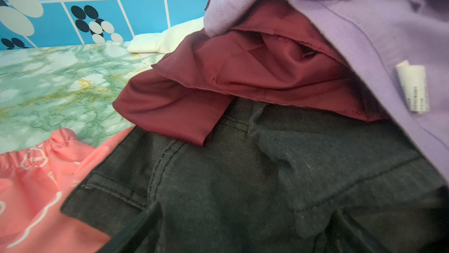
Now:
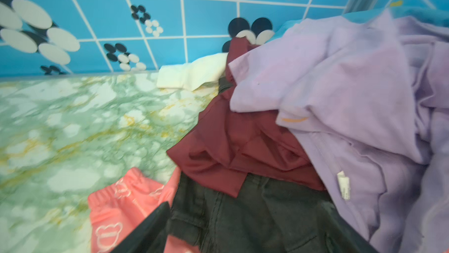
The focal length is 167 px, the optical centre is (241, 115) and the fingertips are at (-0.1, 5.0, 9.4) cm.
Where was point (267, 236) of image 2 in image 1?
[262, 218]
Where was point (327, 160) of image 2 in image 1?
[374, 37]
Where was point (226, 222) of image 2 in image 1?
[178, 186]
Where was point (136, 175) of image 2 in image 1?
[63, 137]
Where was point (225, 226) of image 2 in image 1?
[174, 192]
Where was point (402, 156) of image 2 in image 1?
out of view
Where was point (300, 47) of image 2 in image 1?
out of view
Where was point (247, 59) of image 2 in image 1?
out of view
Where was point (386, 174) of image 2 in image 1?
out of view
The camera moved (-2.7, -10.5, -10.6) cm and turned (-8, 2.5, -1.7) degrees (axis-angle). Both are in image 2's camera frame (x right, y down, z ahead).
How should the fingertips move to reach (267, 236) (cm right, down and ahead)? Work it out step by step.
Match in image 1: (262, 218)
Lens distortion: small, but non-square pixels can throw off triangulation
Depth by eye ≈ 22.4 cm
Right of the camera ≈ 3.3 cm
Down from the camera ≈ 15.3 cm
Offset = (right, down, depth) - fingertips = (3.3, 15.3, 22.4) - (-0.1, 5.0, 9.4) = (3.4, 10.3, 13.0) cm
Would the fingertips close on that exact spot? no
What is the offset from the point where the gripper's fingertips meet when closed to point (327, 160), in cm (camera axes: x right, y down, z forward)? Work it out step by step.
Match in image 1: (374, 37)
Lens distortion: small
Corrected for the turn = (374, 37) rotated by (8, -2.5, 1.7) degrees = (375, 14)
Shift in y = 14 - 160 = -146 px
Pixels from centre = 14 - 115 = -101 px
Depth = (focal length × move down - pixels from centre × move ahead) / shift = (167 × (-10.5) - (-101) × (-10.6)) / (-146) = (-1753.5 - 1070.6) / (-146) = -2824.1 / (-146) = 19.3 cm
Right of the camera ≈ 9.9 cm
Down from the camera ≈ 4.9 cm
Offset = (right, down, depth) - fingertips = (9.9, 4.9, 19.3) - (-0.1, 5.0, 9.4) = (10.0, -0.1, 9.9) cm
Would the fingertips close on that exact spot? no
